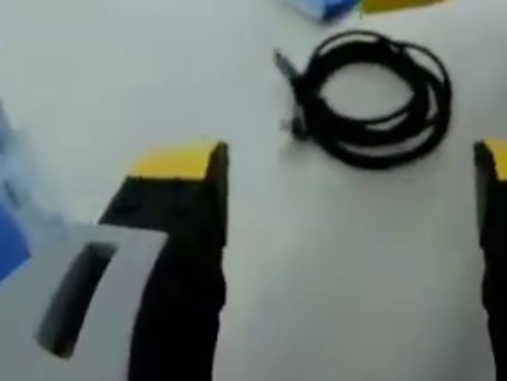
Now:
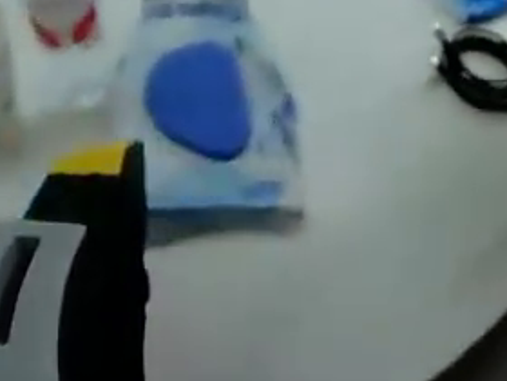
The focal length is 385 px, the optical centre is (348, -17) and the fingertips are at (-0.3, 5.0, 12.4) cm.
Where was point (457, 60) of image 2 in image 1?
[319, 101]
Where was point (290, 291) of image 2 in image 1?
out of view
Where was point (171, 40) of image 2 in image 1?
out of view
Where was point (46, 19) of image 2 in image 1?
out of view
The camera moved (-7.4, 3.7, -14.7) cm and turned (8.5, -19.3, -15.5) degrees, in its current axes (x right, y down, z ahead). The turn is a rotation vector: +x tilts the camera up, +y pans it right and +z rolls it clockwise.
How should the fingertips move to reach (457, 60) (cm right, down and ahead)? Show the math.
In image 1: (319, 101)
Lens distortion: small
Corrected for the turn = (319, 101) rotated by (-8.5, 19.3, 15.5) degrees = (410, 175)
Shift in y = 175 - 60 = 115 px
Pixels from centre = 175 - (-17) = 192 px
Depth = (focal length * move down - pixels from centre * move ahead) / shift = (385 * 3.7 - 192 * (-14.7)) / 115 = (1424.5 - (-2822.4)) / 115 = 4246.9 / 115 = 36.9 cm
Right of the camera: about 10.9 cm
Down from the camera: about 7.8 cm
From the fingertips = (right, down, depth) - fingertips = (10.9, 7.8, 36.9) - (-0.3, 5.0, 12.4) = (11.2, 2.8, 24.5) cm
Between the fingers? no
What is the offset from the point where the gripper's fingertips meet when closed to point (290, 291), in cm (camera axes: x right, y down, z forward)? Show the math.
In image 1: out of view, so can't triangulate
Estimated depth: about 16.2 cm
Right of the camera: about -3.2 cm
Down from the camera: about 17.2 cm
From the fingertips = (right, down, depth) - fingertips = (-3.2, 17.2, 16.2) - (-0.3, 5.0, 12.4) = (-2.9, 12.2, 3.8) cm
Between the fingers? no
